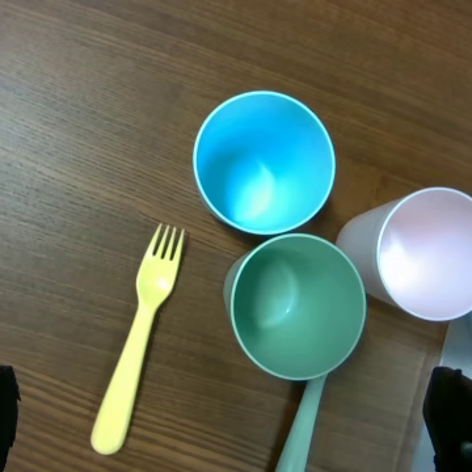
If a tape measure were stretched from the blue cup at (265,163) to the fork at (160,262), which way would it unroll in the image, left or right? left
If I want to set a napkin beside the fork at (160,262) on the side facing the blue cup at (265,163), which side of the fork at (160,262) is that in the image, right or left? right
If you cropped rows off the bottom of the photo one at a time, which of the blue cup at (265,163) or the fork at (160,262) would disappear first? the fork
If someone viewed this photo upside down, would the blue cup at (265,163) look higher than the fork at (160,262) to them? no
